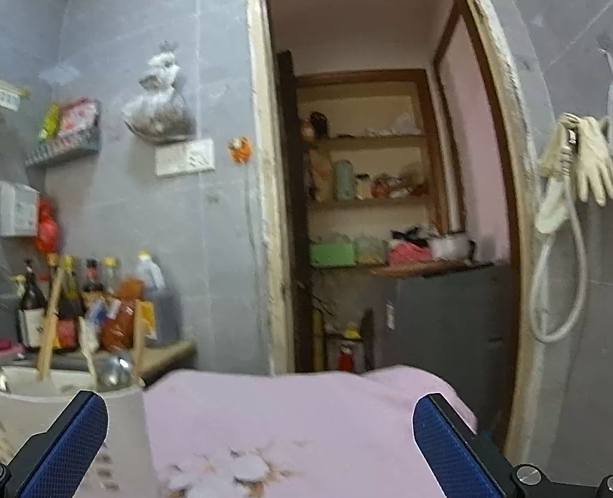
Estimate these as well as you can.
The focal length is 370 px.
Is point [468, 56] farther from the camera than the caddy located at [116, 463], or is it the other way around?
point [468, 56]
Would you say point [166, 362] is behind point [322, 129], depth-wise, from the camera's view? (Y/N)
N.
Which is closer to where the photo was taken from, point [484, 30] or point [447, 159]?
point [484, 30]
